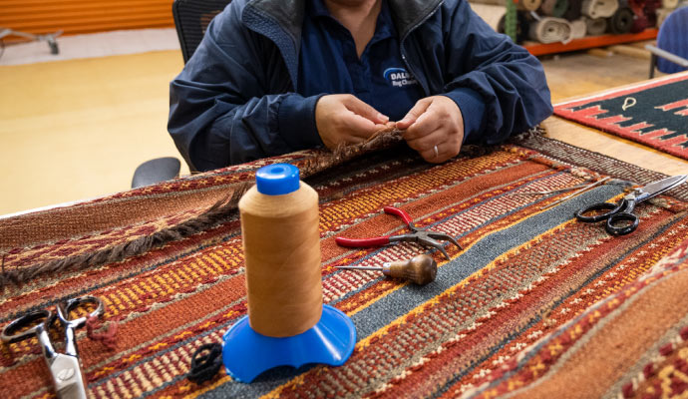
* **distance camera to the black-handled scissors @ (626, 206) (inches):** 37
* **farther target (the scissors handle loop @ (599, 207), the blue spool holder):** scissors handle loop
* **closest to lens, the wooden-handled awl or the tan thread spool:** tan thread spool
